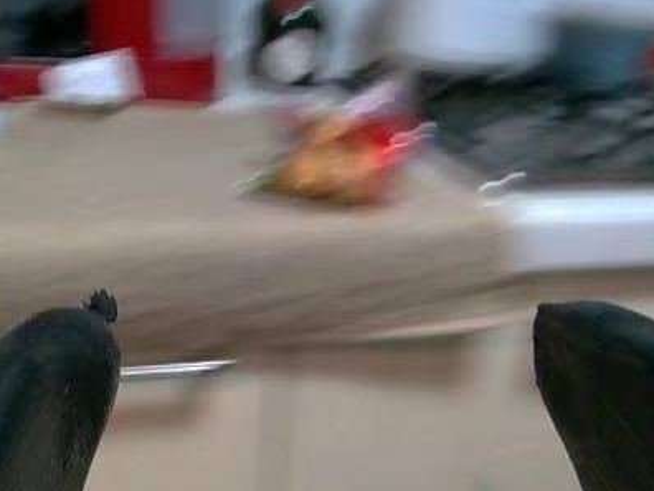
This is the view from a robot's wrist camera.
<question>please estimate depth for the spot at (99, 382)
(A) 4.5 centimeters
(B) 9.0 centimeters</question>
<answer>(B)</answer>
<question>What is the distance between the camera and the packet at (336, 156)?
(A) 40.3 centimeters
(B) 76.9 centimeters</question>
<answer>(A)</answer>
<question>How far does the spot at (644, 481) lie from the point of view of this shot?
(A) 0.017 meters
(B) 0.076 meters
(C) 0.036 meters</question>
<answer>(B)</answer>
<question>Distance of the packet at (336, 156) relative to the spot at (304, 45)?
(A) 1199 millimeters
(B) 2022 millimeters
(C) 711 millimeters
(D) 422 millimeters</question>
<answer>(D)</answer>
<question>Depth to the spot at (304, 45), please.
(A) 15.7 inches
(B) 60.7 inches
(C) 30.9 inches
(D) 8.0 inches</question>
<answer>(C)</answer>
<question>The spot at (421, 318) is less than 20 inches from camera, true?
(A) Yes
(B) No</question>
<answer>(A)</answer>
